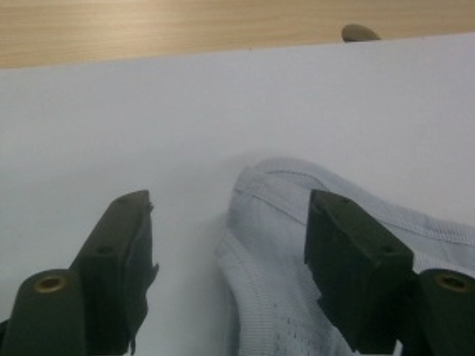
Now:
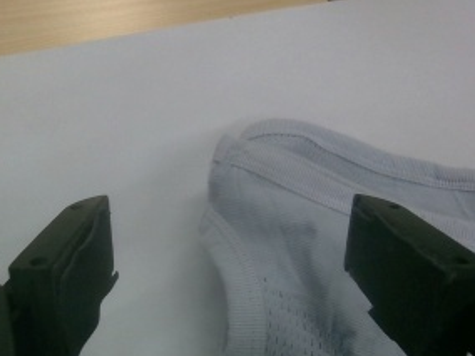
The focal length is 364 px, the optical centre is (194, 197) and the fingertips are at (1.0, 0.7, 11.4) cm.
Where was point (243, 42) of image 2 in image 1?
[260, 75]
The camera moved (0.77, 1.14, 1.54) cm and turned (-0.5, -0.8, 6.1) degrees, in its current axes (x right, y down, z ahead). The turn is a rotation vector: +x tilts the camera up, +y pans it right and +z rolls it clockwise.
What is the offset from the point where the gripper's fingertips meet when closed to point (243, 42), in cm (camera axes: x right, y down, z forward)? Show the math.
Match in image 1: (260, 75)
Lens distortion: small
With the camera's turn undone = (260, 75) rotated by (0.5, 0.8, -6.1) degrees = (252, 65)
Disparity in y = 65 - 42 = 23 px
Pixels from centre = 65 - 197 = -132 px
Depth = (focal length · move down - pixels from centre · move ahead) / disparity = (364 · 1.14 - (-132) · 1.54) / 23 = (414.96 - (-203.28)) / 23 = 618.24 / 23 = 26.9 cm
Right of the camera = (x - centre x) · depth / focal length = (243 - 194) · 26.9 / 364 = 3.6 cm
Down from the camera = (y - centre y) · depth / focal length = (42 - 197) · 26.9 / 364 = -11.5 cm
From the fingertips = (right, down, depth) - fingertips = (3.6, -11.5, 26.9) - (1.0, 0.7, 11.4) = (2.6, -12.2, 15.5) cm
Between the fingers? no
